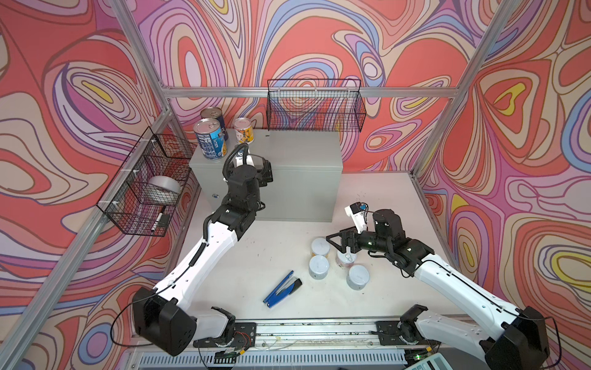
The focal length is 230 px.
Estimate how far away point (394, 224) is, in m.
0.579
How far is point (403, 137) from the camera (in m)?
1.137
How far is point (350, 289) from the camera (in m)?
0.843
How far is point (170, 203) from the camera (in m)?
0.763
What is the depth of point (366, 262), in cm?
90.5
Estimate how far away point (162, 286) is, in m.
0.415
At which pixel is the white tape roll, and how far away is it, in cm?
(163, 187), 72.9 cm
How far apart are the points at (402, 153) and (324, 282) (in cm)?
79.9
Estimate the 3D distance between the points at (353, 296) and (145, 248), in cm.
78.9
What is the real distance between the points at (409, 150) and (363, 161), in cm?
24.4
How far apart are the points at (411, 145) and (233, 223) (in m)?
1.042
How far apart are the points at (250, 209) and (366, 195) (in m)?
0.753
